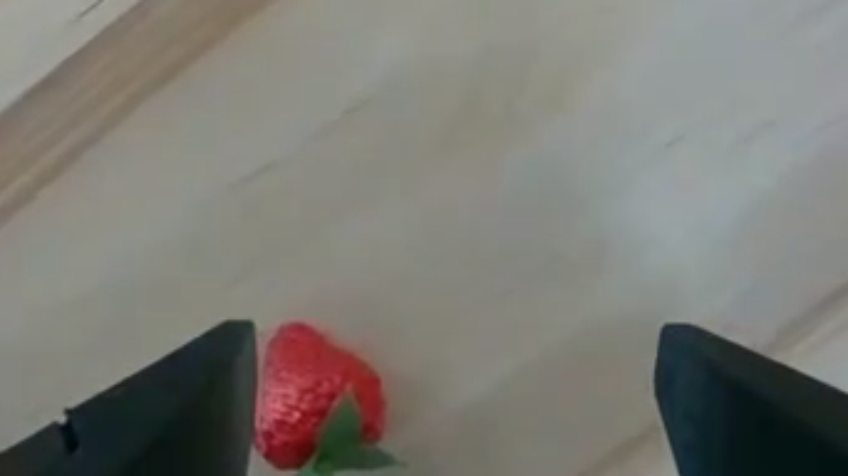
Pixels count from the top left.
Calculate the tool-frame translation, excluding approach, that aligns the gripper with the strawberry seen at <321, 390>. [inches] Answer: Shift 1.0 inches to the left and 1.6 inches down.
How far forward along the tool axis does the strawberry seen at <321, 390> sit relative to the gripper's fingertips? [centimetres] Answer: That'd be 5.7 centimetres.
